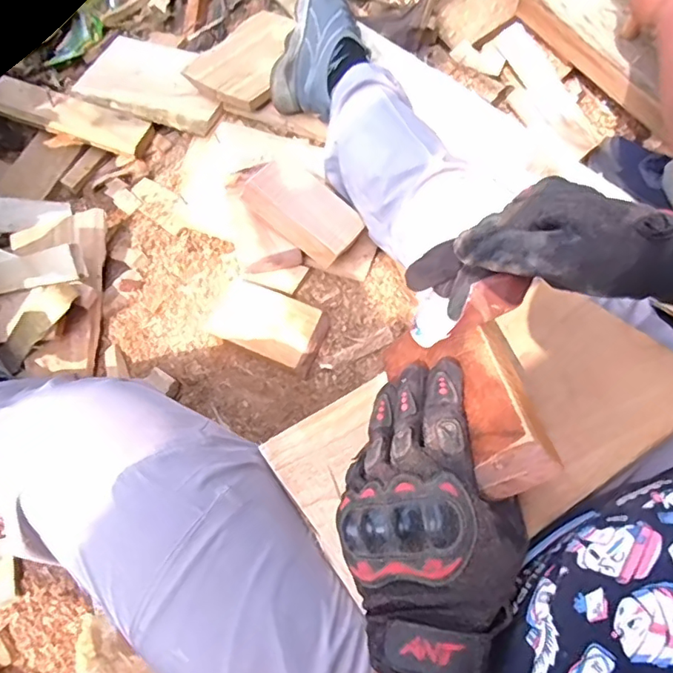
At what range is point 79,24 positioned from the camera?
126.8 cm

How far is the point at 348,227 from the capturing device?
766mm

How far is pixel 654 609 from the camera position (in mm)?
253

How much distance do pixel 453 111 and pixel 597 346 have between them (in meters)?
0.55

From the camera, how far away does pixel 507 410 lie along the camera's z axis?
1.083 feet

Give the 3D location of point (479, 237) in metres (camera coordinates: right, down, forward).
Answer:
(0.095, -0.066, 0.362)

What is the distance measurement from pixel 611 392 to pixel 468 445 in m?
0.19

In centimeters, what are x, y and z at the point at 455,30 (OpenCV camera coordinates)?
(21.8, -56.2, 99.4)

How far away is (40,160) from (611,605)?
3.907ft

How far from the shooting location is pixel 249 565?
36.7 cm

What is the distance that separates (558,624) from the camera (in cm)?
27.5

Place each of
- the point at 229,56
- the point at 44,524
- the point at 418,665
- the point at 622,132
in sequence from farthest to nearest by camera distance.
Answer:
the point at 229,56 → the point at 622,132 → the point at 44,524 → the point at 418,665

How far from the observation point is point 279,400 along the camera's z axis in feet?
2.44

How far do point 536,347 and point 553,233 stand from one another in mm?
170

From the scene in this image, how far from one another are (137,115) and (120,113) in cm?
3.6

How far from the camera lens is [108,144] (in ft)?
3.40

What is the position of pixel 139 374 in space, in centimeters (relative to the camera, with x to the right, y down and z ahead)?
(-29.7, 5.8, 81.7)

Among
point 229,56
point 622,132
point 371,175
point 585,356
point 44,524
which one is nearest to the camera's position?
point 44,524

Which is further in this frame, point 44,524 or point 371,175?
point 371,175

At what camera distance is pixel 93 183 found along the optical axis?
106.7cm

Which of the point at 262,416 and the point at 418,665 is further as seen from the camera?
the point at 262,416

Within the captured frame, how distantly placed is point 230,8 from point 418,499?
127.7cm

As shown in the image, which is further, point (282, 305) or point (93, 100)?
point (93, 100)
